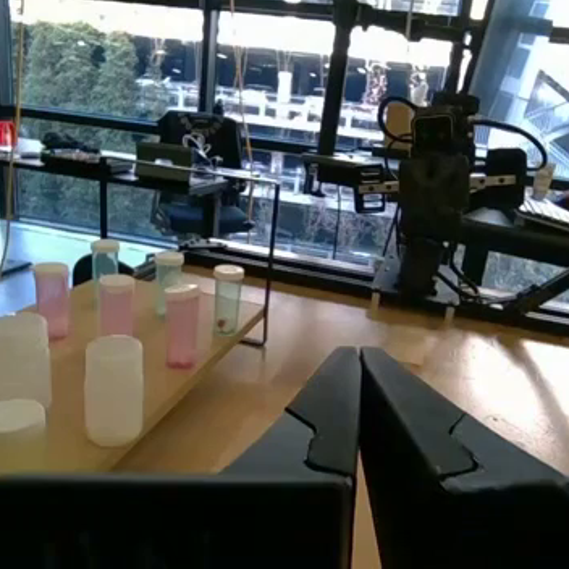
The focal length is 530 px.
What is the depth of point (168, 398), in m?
0.377
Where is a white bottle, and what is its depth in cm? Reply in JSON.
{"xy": [115, 388], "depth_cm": 31.2}
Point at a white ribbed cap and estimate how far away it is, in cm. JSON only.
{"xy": [186, 291], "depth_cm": 40.1}
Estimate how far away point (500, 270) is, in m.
1.474
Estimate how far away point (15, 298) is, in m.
2.829
